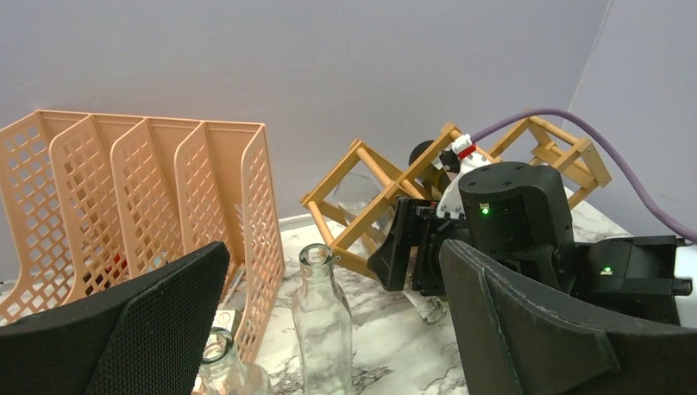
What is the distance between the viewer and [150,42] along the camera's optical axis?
0.51 metres

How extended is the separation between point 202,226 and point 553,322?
49.8cm

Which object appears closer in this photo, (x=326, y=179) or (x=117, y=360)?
(x=117, y=360)

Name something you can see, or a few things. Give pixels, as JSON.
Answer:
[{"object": "peach-orange mesh file organizer", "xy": [137, 205]}]

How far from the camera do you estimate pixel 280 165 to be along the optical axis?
684mm

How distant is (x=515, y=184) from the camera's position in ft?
0.84

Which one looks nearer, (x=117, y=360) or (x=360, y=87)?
(x=117, y=360)

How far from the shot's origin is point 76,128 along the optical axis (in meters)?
0.48

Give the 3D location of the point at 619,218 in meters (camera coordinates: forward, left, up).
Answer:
(0.774, -0.572, -0.044)

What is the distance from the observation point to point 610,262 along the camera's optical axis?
0.26m

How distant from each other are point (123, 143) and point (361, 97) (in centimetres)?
37.4

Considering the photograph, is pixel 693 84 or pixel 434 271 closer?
pixel 434 271

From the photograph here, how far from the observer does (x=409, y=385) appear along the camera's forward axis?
483 mm

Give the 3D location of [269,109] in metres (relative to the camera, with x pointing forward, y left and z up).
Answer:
(0.616, 0.129, 0.145)

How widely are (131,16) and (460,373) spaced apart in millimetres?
642

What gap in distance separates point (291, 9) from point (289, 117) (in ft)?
0.55

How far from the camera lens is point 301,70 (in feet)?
1.96

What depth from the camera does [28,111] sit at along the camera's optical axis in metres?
0.51
